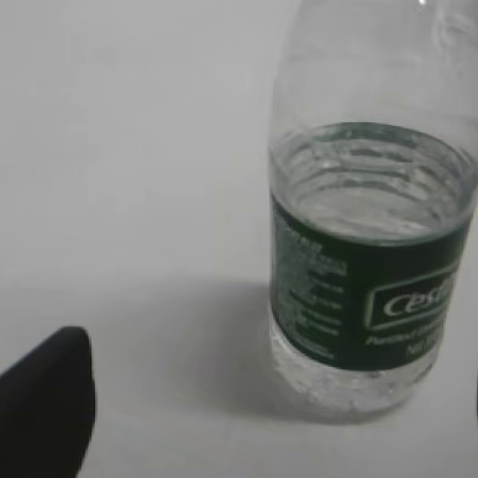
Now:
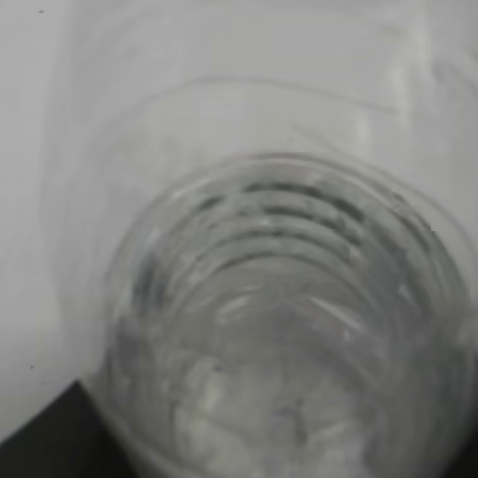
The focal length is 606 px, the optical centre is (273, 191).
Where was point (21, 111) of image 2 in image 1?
[150, 147]
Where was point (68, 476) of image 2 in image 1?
on the gripper
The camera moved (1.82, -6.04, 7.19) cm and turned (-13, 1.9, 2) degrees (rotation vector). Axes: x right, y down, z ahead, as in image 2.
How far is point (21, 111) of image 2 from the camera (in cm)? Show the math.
In image 1: (150, 147)
Lens distortion: small
With the camera's turn undone = (150, 147) rotated by (13, -1.9, -2) degrees = (119, 8)
Parallax in y = 8 − 111 = -103 px
Pixels from centre = 8 − 191 = -183 px
Depth = (focal length × move down − pixels from centre × move ahead) ÷ parallax = (606 × (-6.04) − (-183) × 7.19) ÷ (-103) = (-3660.24 − (-1315.77)) ÷ (-103) = -2344.47 ÷ (-103) = 22.8 cm
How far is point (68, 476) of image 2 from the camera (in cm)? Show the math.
In image 1: it moves with the camera, so can't triangulate
Depth by eye ≈ 7.2 cm
